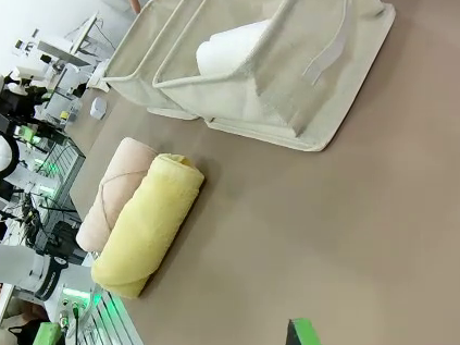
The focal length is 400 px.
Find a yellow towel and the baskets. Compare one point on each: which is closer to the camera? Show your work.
Yellow towel: at (145, 229), depth ~ 54.2 cm
Baskets: at (291, 59), depth ~ 34.2 cm
Depths: 34.2 < 54.2
Answer: baskets
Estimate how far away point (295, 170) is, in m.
0.42
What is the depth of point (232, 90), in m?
0.38
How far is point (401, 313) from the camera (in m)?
0.27
